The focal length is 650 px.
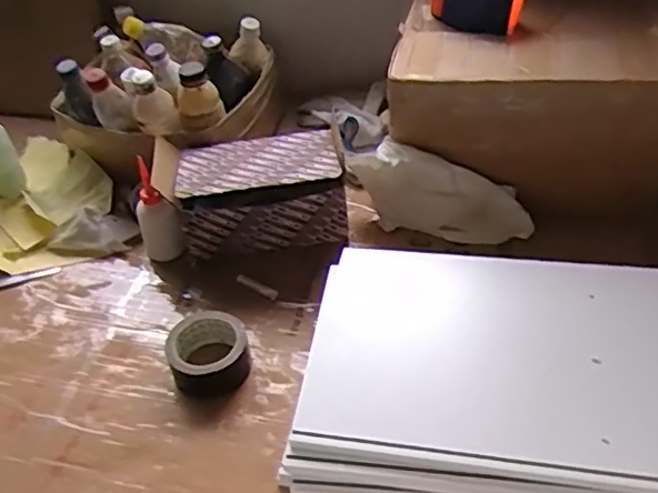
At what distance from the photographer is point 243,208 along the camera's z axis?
81.2 centimetres

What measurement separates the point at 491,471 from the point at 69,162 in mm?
632

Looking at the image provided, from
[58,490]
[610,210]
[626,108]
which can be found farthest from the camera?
[610,210]

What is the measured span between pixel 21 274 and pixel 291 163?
1.192 ft

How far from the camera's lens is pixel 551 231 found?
87.9 cm

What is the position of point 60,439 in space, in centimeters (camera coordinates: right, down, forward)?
(-28.6, 20.5, 69.7)

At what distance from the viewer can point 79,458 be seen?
0.686 meters

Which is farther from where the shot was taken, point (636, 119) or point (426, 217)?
point (426, 217)

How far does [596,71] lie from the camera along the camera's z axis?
2.528 feet

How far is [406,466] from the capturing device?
0.630 m

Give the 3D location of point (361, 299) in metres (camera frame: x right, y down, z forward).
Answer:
(0.037, 0.060, 0.741)

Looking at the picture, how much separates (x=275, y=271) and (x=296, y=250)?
0.159 ft

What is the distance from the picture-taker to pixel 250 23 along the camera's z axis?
0.905 metres

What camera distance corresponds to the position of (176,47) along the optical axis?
0.852 metres

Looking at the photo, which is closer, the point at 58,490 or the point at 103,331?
the point at 58,490

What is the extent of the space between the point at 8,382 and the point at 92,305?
0.414 feet

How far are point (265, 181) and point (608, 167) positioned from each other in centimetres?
42.9

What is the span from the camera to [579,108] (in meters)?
0.780

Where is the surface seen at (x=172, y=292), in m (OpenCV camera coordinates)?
(-0.210, 0.062, 0.879)

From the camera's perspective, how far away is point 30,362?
755mm

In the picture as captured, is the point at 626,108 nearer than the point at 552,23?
Yes

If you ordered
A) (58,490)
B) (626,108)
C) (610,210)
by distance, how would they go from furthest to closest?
(610,210), (626,108), (58,490)

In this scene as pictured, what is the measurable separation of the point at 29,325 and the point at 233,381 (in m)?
0.260
